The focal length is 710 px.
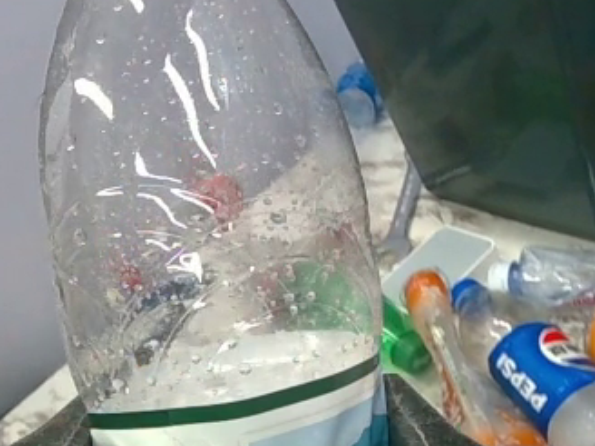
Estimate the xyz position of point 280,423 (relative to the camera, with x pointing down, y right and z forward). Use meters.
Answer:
(0.029, -0.003, 0.102)

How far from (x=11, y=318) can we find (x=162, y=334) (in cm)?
78.0

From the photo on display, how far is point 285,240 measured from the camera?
11.1 cm

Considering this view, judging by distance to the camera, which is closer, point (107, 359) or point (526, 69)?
point (107, 359)

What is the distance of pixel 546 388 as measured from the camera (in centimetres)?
44.3

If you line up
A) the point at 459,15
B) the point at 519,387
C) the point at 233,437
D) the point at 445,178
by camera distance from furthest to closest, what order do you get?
the point at 445,178, the point at 459,15, the point at 519,387, the point at 233,437

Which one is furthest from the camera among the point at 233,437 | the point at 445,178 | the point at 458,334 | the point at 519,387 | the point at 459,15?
the point at 445,178

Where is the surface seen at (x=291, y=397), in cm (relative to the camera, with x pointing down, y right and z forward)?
(2.6, -0.1, 10.3)

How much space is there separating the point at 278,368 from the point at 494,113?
1.668ft

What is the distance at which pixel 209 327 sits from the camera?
0.10 m

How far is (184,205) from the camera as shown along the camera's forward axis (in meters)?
0.11

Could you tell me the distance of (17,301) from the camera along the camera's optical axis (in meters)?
0.81

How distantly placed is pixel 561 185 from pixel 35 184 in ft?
1.81

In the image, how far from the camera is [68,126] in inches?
4.43

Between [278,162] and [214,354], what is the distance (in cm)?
3.2

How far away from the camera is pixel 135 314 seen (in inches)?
4.17

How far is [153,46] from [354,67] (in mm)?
860

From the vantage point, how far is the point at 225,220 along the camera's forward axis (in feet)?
0.36

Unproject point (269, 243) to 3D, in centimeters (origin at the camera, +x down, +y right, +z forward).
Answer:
(0.3, -0.4, 11.0)

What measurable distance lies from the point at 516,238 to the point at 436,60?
0.590ft

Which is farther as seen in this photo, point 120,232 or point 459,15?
point 459,15

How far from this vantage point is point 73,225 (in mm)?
111
